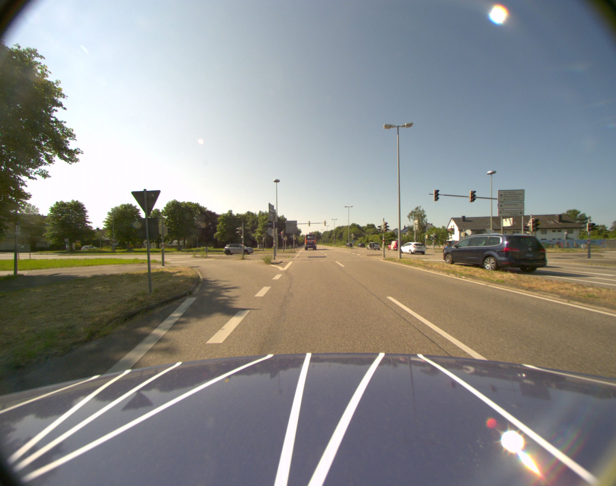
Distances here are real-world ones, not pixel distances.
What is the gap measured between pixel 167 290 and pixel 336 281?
6.16m

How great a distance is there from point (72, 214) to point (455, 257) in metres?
69.3

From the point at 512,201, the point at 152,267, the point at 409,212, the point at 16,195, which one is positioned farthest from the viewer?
the point at 409,212

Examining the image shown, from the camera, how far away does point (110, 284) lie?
29.6 ft

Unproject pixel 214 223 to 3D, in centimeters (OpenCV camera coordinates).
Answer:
(-2987, -707, 6855)

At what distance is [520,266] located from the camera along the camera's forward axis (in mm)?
8893

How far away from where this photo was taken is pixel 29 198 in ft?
43.1

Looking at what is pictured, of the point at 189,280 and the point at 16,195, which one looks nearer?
the point at 189,280

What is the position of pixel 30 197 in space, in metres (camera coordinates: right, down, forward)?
(-15.61, -2.70, 12.13)

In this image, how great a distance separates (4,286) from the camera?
32.2 ft

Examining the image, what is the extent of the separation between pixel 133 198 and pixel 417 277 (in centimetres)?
1060

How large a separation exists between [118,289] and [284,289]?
608 cm

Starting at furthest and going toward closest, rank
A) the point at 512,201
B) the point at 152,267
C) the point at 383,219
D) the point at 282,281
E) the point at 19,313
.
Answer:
the point at 512,201
the point at 383,219
the point at 152,267
the point at 282,281
the point at 19,313

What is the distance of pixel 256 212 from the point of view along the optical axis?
73915 mm

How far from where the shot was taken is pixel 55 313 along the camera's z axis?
516 cm

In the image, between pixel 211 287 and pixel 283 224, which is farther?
pixel 283 224

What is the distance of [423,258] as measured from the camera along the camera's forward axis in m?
19.6

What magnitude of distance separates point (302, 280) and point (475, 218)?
9290 centimetres

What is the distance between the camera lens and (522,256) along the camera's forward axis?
8.94 meters

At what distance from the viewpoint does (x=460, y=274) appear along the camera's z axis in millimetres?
9135

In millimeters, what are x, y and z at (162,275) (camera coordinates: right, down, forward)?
(-7395, 1521, 10901)

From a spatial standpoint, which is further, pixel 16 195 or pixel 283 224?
pixel 283 224

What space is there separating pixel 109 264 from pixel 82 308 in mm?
16320
